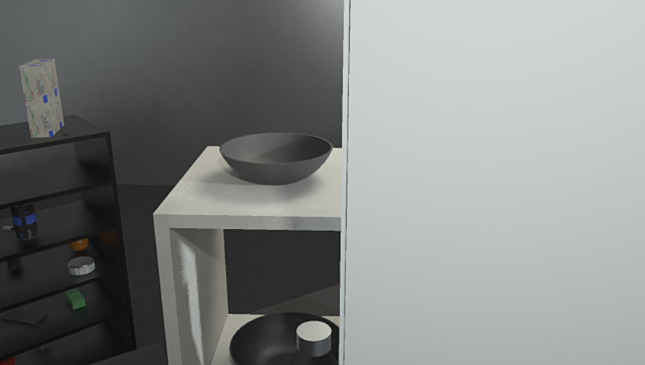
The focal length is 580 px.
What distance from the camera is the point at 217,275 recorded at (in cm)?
96.7

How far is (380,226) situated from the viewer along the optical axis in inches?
11.77

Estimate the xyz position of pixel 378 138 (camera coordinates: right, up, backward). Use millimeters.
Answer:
(27, 22, -284)

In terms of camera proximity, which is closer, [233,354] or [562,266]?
[562,266]

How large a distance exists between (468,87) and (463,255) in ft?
0.279

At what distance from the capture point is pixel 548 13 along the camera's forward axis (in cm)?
25.0

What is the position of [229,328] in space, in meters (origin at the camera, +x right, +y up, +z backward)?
(-0.164, -0.257, -1.025)

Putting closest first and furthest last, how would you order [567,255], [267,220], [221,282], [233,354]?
[567,255]
[267,220]
[233,354]
[221,282]

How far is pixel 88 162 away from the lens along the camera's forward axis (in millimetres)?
2066

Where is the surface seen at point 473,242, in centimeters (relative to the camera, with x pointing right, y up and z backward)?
(7.6, -3.0, -29.1)

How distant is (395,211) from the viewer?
29.4 cm

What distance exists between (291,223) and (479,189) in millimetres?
422

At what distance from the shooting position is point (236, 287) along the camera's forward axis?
8.551 ft

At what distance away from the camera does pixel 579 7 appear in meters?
0.246

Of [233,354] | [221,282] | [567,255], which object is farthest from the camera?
[221,282]

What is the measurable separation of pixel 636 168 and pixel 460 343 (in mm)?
124

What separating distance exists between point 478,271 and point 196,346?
0.628 meters

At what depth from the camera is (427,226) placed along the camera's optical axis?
29.4 centimetres

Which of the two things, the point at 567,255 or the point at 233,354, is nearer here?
the point at 567,255

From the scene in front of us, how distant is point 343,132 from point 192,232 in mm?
553

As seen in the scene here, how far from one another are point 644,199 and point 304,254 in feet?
8.823

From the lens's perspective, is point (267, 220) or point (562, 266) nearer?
point (562, 266)

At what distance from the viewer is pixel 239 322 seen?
1041 mm
